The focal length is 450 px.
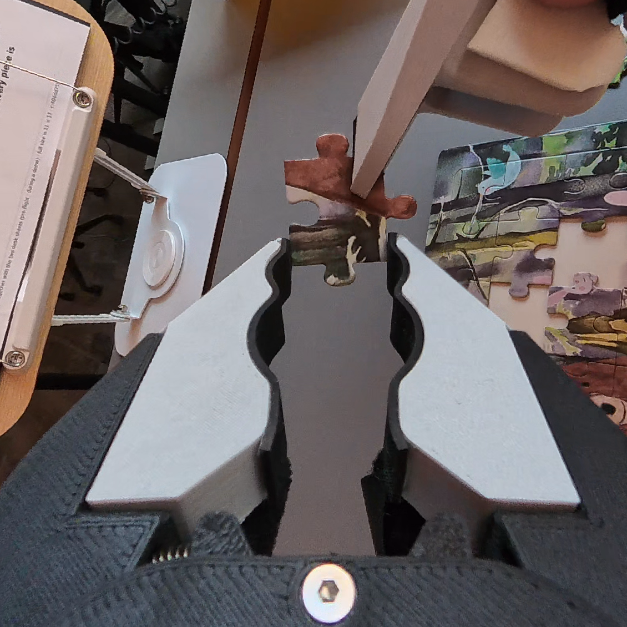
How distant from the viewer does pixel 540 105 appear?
0.388 feet

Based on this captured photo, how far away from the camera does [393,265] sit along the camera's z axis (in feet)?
0.40

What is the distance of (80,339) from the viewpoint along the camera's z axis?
8.287ft

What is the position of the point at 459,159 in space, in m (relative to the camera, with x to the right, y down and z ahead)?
(0.090, -0.094, 0.259)

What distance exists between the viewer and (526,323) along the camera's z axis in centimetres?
22.1

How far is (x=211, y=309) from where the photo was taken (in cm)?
10.3

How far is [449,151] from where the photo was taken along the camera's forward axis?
26.4 cm

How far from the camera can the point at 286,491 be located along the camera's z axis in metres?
0.32

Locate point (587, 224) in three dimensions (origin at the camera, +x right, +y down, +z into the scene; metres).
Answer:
(0.133, -0.043, 0.204)

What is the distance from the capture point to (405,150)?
0.29m

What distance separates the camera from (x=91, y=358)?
94.00 inches

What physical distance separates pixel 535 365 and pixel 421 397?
24 mm

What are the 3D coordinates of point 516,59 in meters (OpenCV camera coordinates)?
(0.054, -0.068, 0.110)
